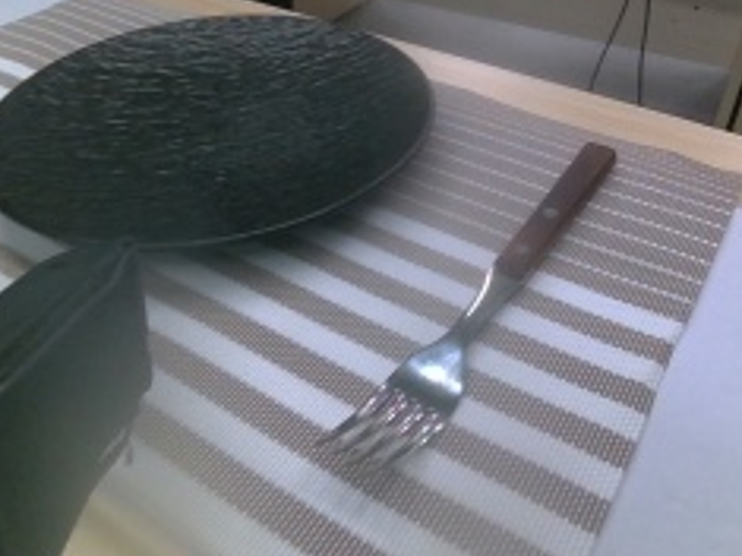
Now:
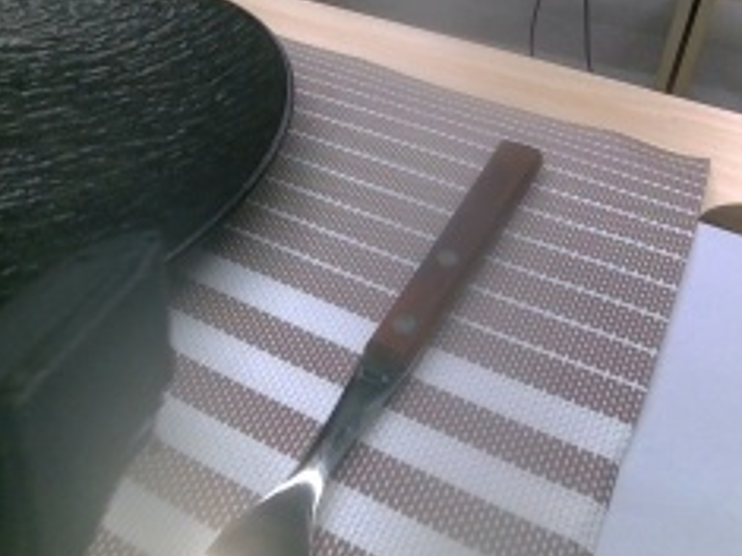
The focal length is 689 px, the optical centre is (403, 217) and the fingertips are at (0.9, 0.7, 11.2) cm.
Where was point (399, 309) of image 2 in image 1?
[516, 240]
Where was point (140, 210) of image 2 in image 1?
[325, 171]
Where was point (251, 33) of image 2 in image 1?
[396, 60]
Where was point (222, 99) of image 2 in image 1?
[376, 104]
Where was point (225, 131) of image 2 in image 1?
[382, 125]
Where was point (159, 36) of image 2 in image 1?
[323, 60]
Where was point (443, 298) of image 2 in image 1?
[548, 238]
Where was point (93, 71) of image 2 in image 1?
[275, 82]
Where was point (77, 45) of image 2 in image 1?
[261, 64]
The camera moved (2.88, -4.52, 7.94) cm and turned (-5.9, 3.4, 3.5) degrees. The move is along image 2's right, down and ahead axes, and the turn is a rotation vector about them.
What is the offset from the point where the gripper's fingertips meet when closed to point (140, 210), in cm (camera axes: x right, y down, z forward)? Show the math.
Same point in image 1: (325, 171)
Lens distortion: small
With the camera's turn undone = (325, 171) rotated by (5.9, -3.4, -3.5) degrees = (277, 105)
Parallax in x = 277 − 140 = 137 px
Pixels from centre = 277 − 403 = -126 px
Depth = (focal length × move right − pixels from centre × move ahead) ÷ parallax = (689 × 2.88 − (-126) × 7.94) ÷ 137 = (1984.32 − (-1000.44)) ÷ 137 = 2984.76 ÷ 137 = 21.8 cm
Right of the camera = (x − centre x) × depth ÷ focal length = (140 − 403) × 21.8 ÷ 689 = -8.3 cm
Down from the camera = (y − centre y) × depth ÷ focal length = (210 − 217) × 21.8 ÷ 689 = -0.2 cm
Offset = (right, down, depth) − fingertips = (-8.3, -0.2, 21.8) − (0.9, 0.7, 11.2) = (-9.2, -0.9, 10.6) cm
Between the fingers? no
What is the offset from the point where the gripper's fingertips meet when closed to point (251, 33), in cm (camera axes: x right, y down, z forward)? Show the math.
Same point in image 1: (396, 60)
Lens distortion: small
With the camera's turn undone = (396, 60) rotated by (5.9, -3.4, -3.5) degrees = (342, -15)
Parallax in x = 342 − 251 = 91 px
Pixels from centre = 342 − 403 = -61 px
Depth = (focal length × move right − pixels from centre × move ahead) ÷ parallax = (689 × 2.88 − (-61) × 7.94) ÷ 91 = (1984.32 − (-484.34)) ÷ 91 = 2468.66 ÷ 91 = 27.1 cm
Right of the camera = (x − centre x) × depth ÷ focal length = (251 − 403) × 27.1 ÷ 689 = -6.0 cm
Down from the camera = (y − centre y) × depth ÷ focal length = (33 − 217) × 27.1 ÷ 689 = -7.2 cm
Offset = (right, down, depth) − fingertips = (-6.0, -7.2, 27.1) − (0.9, 0.7, 11.2) = (-6.9, -7.9, 15.9) cm
Between the fingers? no
